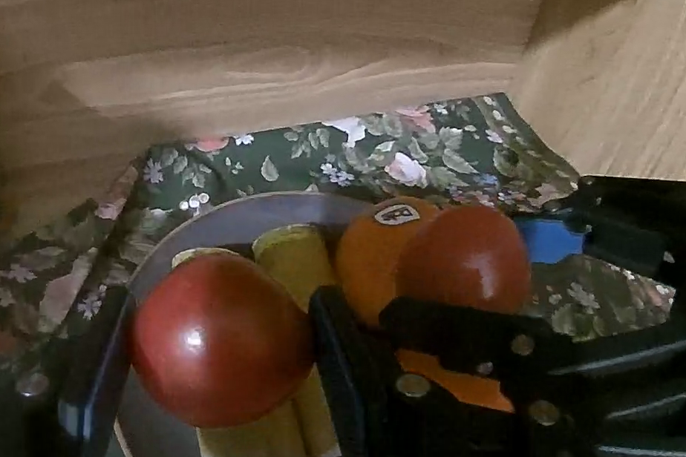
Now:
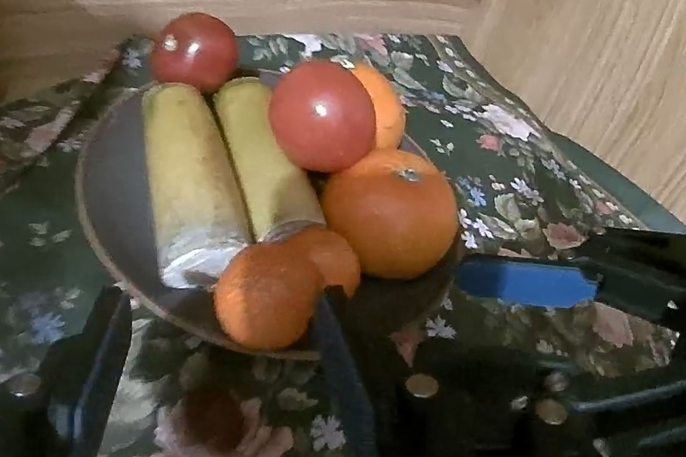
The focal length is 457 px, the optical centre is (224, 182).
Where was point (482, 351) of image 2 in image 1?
moved
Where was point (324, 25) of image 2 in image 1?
[367, 103]
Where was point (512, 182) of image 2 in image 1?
[568, 288]
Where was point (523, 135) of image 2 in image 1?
hidden
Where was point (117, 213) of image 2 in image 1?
[154, 417]
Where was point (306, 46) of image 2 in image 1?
[349, 135]
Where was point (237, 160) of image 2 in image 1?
hidden
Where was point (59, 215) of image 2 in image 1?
hidden
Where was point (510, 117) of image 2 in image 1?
hidden
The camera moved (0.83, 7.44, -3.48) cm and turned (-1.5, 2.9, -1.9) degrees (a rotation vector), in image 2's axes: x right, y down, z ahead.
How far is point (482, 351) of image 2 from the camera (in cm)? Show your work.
Same point in image 1: it moved, so can't triangulate
Depth ≈ 11.9 cm
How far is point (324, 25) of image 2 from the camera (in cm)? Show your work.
Same point in image 1: (367, 103)
Lens distortion: too large to triangulate
Depth ≈ 39.8 cm
